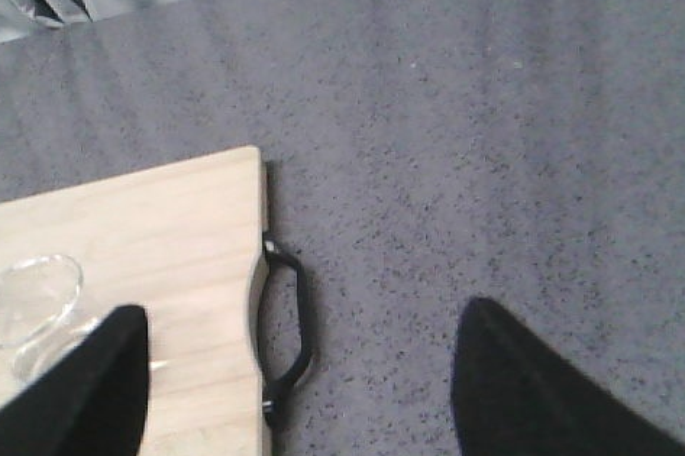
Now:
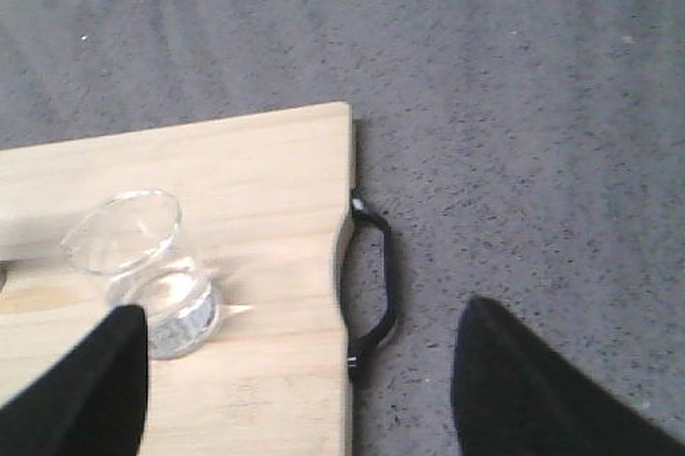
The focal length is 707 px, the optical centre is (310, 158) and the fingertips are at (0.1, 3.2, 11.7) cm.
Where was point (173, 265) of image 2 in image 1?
[81, 328]
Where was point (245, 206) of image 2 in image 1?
[157, 259]
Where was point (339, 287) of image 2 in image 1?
[254, 332]
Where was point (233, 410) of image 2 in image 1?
out of view
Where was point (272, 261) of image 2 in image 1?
[186, 313]
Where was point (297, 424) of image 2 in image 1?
out of view
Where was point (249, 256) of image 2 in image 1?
[162, 311]
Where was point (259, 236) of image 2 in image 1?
[172, 289]
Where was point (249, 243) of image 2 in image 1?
[162, 297]
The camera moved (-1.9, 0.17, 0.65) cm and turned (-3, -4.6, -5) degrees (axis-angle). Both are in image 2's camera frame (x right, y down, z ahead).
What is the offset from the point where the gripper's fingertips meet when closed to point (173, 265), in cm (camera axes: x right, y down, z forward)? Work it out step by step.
Same point in image 1: (81, 328)
Lens distortion: small
With the camera's turn undone = (81, 328) rotated by (3, 4.6, 5) degrees = (132, 269)
Shift in x = 132 - 173 = -41 px
Pixels from centre = 132 - 310 = -178 px
Depth = (focal length * move right - pixels from centre * move ahead) / shift = (707 * (-1.9) - (-178) * 0.65) / (-41) = (-1343.3 - (-115.7)) / (-41) = -1227.6 / (-41) = 29.9 cm
Right of the camera = (x - centre x) * depth / focal length = (173 - 310) * 29.9 / 707 = -5.8 cm
Down from the camera = (y - centre y) * depth / focal length = (265 - 158) * 29.9 / 707 = 4.5 cm
Offset = (right, down, depth) - fingertips = (-5.8, 4.5, 29.9) - (0.1, 3.2, 11.7) = (-5.9, 1.3, 18.2) cm
If I closed now, would that point be between the fingertips? no
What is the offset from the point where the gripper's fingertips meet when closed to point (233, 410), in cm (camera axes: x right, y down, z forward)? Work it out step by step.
Same point in image 1: out of view, so can't triangulate
Depth ≈ 28.0 cm
Right of the camera = (x - centre x) * depth / focal length = (233 - 310) * 28.0 / 707 = -3.0 cm
Down from the camera = (y - centre y) * depth / focal length = (410 - 158) * 28.0 / 707 = 10.0 cm
Offset = (right, down, depth) - fingertips = (-3.0, 10.0, 28.0) - (0.1, 3.2, 11.7) = (-3.1, 6.8, 16.3) cm
If I closed now, would that point be between the fingertips? no
